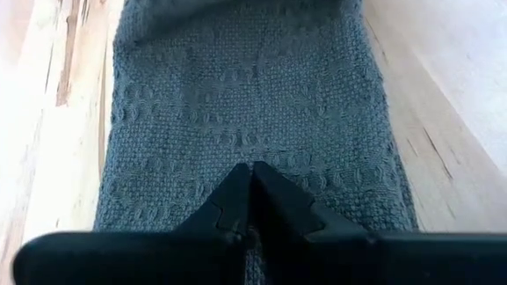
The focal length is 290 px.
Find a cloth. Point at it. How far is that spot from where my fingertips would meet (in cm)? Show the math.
Where the fingertips would meet: at (254, 179), depth ≈ 11.0 cm
Cloth: at (248, 79), depth ≈ 12.9 cm
Forward = object depth - fingertip depth = 12.9 - 11.0 = 1.9 cm
Right of the fingertips ≈ -0.1 cm
Down from the fingertips ≈ -4.2 cm
Total distance = √(forward² + right² + down²) = √(1.9² + (-0.1)² + (-4.2)²) = 4.6 cm
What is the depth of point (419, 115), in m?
0.110
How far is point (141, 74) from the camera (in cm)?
13.6
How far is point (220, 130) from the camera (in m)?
0.121
